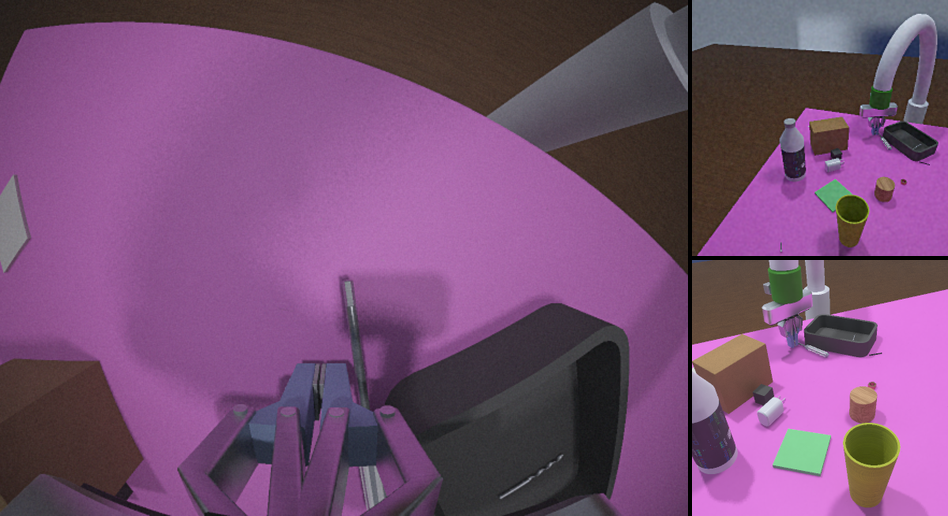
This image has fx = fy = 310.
[request] Along the hand's own axes, what displacement gets it to the tile at pixel <12, 224>?
[reply] left 213 mm; up 75 mm; forward 6 mm
